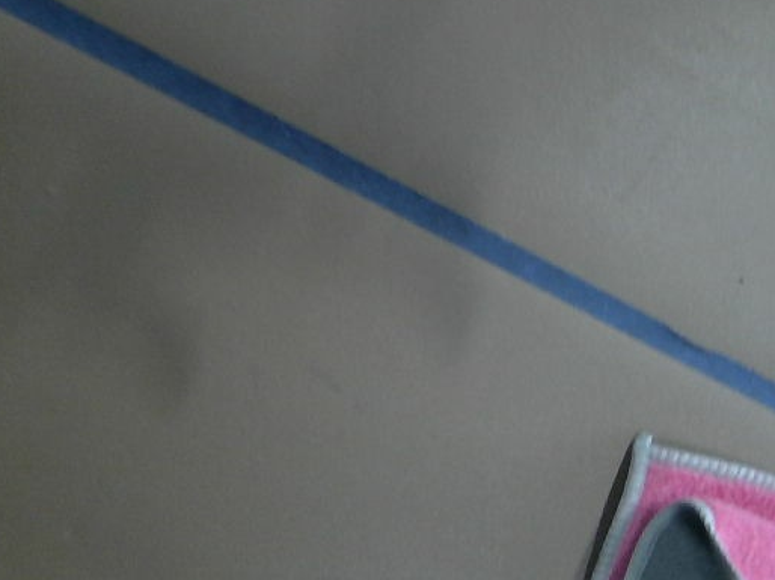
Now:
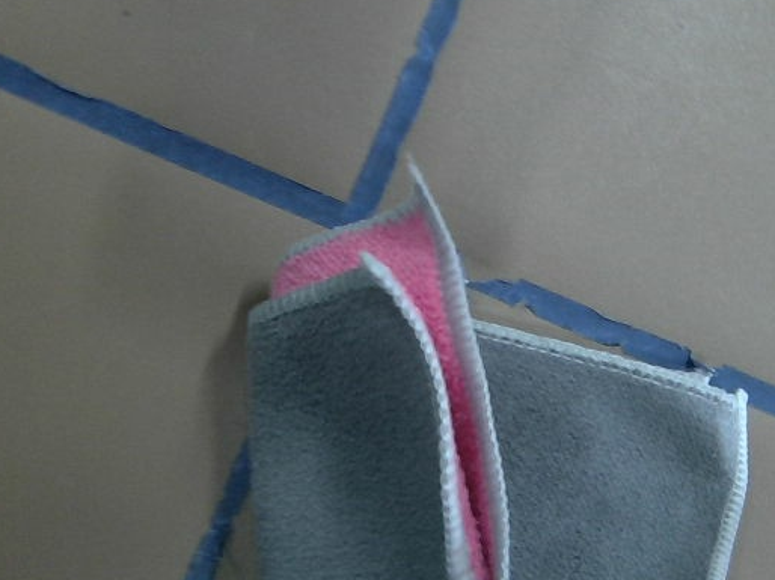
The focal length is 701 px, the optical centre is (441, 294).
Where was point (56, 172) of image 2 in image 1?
[680, 416]
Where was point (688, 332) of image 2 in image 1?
out of view
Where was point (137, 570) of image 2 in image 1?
out of view
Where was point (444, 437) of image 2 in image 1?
out of view
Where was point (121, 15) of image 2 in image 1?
[737, 282]
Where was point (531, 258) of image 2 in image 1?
out of view
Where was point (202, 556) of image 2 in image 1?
out of view
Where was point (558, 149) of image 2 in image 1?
out of view
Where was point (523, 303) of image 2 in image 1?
out of view
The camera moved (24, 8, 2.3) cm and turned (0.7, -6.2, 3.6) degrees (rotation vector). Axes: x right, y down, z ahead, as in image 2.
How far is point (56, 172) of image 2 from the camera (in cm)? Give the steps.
Same point in image 1: (680, 416)
Lens distortion: small
Corrected for the turn = (680, 416) rotated by (-0.7, 6.2, -3.6) degrees = (777, 412)
Parallax in x = 777 − 56 = 721 px
Pixels from centre = 777 − 441 = 336 px
Depth = (focal length × move right − pixels from centre × move ahead) / parallax = (701 × 24 − 336 × 2.3) / 721 = (16824 − 772.8) / 721 = 16051.2 / 721 = 22.3 cm
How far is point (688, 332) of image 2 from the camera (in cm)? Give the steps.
Same point in image 1: out of view, so can't triangulate
Depth ≈ 25.0 cm
